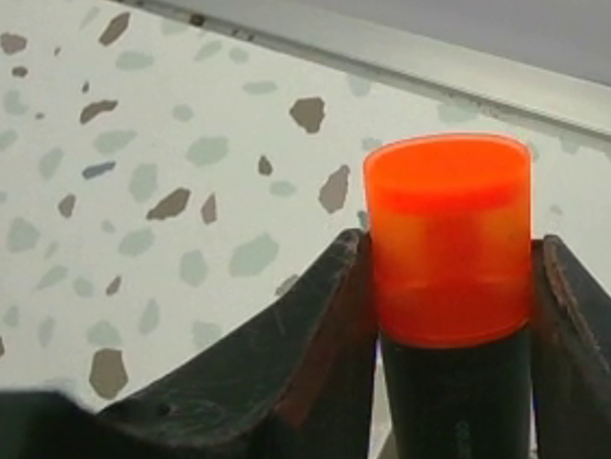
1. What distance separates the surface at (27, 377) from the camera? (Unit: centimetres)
36.5 centimetres
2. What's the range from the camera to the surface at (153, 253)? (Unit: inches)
14.4 inches
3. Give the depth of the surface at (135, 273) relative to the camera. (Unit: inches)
14.4 inches
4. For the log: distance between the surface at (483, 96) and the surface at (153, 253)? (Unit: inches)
5.8 inches
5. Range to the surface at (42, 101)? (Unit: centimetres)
43.3 centimetres
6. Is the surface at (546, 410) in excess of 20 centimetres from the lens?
no
